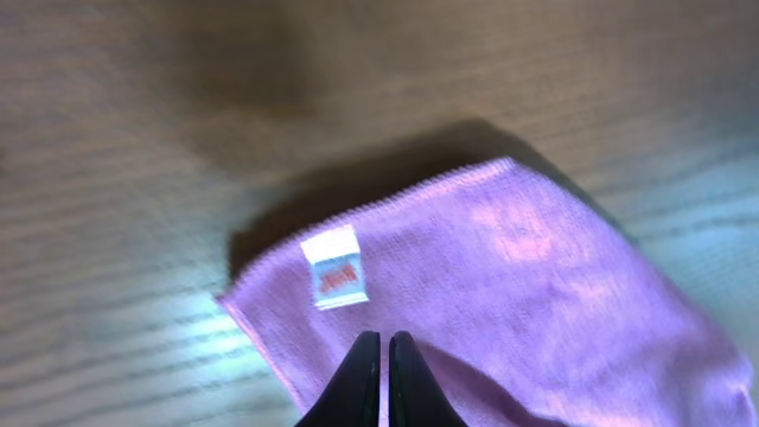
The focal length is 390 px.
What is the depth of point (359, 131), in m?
0.150
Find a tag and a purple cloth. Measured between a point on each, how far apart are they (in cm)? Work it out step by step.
Tag: pixel (330, 248), depth ≈ 15.8 cm
Purple cloth: pixel (560, 333), depth ≈ 20.3 cm
Gap across the image ≈ 12.6 cm
Depth gap = 20.3 - 15.8 = 4.5 cm
Total distance = √(gap across the image² + depth gap²) = √(12.6² + 4.5²) = 13.4 cm
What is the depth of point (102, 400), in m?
0.150
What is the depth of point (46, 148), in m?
0.123
